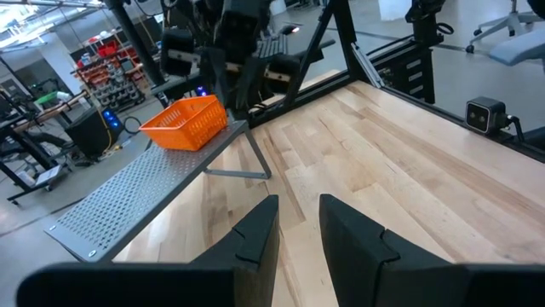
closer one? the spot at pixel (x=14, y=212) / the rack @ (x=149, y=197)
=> The rack @ (x=149, y=197)
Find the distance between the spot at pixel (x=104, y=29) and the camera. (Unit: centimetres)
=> Roughly 465.5 centimetres
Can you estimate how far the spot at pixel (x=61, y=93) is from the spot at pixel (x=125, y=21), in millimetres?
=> Roughly 4478 millimetres
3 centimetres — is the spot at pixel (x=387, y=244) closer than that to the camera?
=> No
